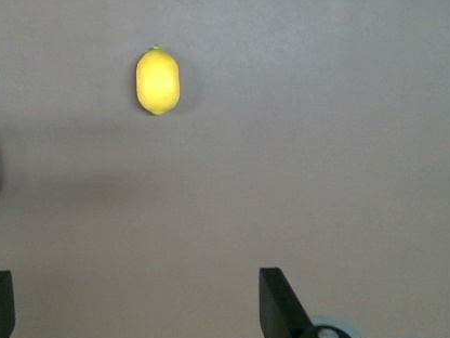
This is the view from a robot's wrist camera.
Q1. With columns numbered from the left edge, is the column shift that would bring the lemon to the centre positive or negative?
A1. Positive

Q2. From the point of view of a person staring straight into this camera, is the lemon toward their left or right?
A2. Right

